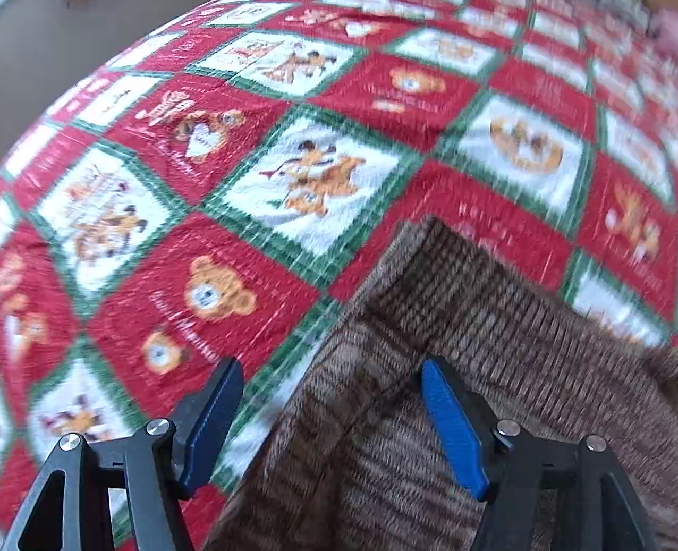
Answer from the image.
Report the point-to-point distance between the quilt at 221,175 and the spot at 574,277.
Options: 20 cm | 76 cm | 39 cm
20 cm
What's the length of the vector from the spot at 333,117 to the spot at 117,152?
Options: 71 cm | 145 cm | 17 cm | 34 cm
17 cm
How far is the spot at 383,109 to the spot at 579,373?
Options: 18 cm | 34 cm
18 cm
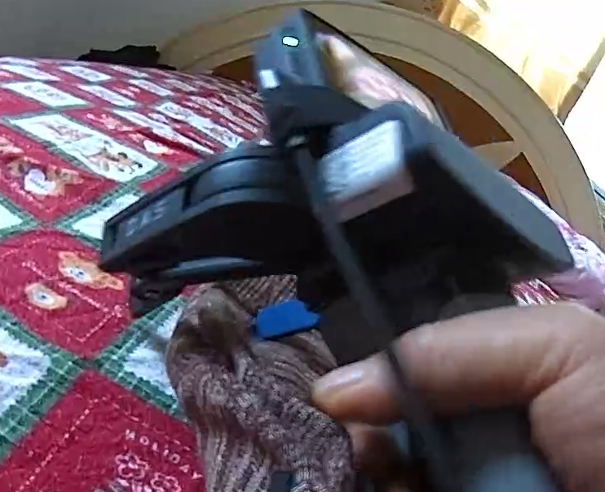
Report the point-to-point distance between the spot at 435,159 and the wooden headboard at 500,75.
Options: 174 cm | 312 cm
174 cm
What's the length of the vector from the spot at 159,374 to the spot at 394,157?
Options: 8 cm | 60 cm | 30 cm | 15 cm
15 cm
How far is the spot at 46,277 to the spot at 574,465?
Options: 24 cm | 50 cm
24 cm
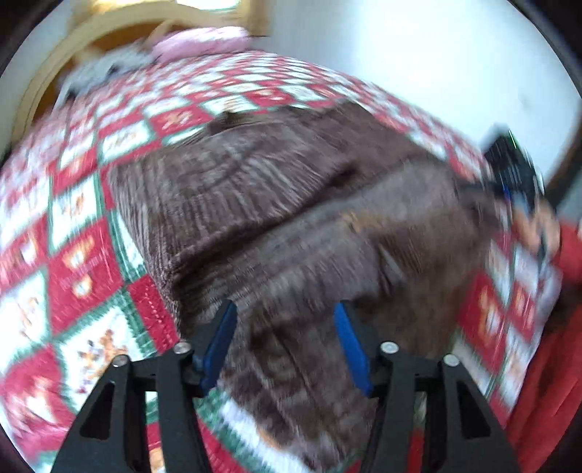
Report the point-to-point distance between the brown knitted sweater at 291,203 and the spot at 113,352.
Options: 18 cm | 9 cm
18 cm
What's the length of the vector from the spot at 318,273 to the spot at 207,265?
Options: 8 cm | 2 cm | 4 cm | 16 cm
8 cm
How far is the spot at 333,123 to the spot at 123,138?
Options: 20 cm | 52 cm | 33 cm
33 cm
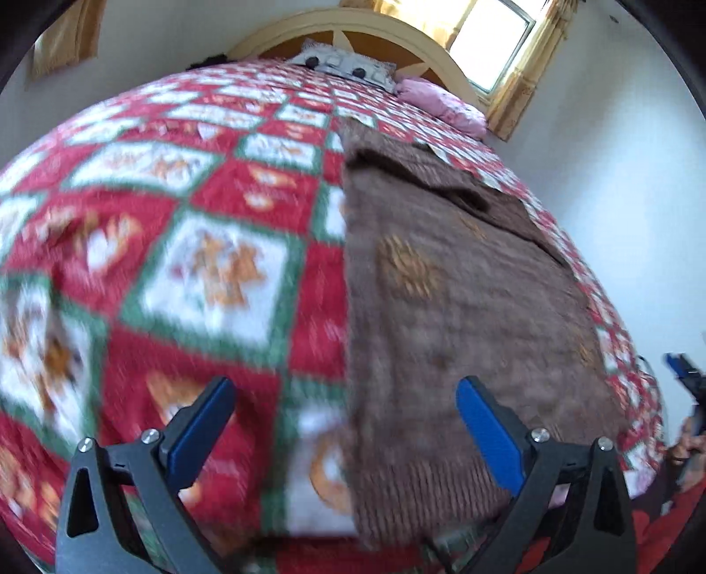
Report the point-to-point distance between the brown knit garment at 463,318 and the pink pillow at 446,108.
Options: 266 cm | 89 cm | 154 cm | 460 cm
154 cm
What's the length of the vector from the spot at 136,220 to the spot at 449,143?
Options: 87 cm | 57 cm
87 cm
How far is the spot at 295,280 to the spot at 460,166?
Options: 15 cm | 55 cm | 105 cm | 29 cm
55 cm
